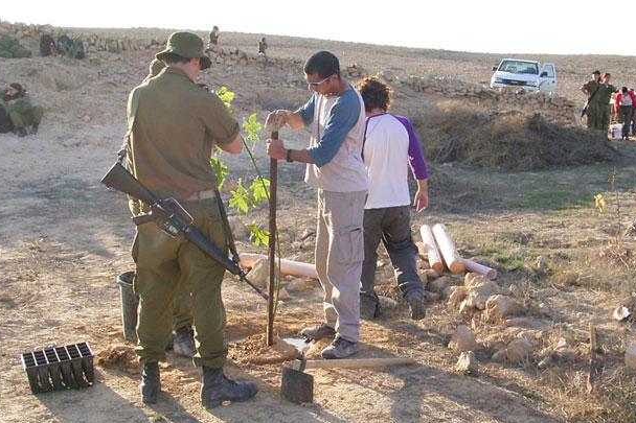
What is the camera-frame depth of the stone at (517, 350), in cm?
477.0
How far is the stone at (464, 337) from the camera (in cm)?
490.6
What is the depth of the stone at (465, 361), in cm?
457.0
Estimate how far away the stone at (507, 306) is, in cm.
550.8
